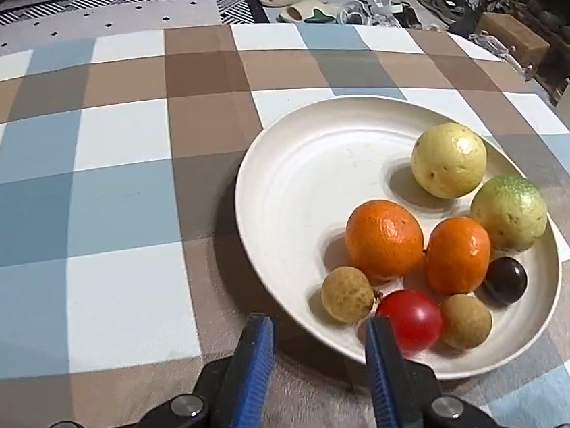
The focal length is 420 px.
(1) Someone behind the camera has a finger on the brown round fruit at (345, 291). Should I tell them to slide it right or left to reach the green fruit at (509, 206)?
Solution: Right.
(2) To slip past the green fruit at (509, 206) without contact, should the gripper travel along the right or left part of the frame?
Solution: Left.
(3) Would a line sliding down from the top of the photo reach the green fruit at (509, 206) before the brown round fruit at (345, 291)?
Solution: Yes.
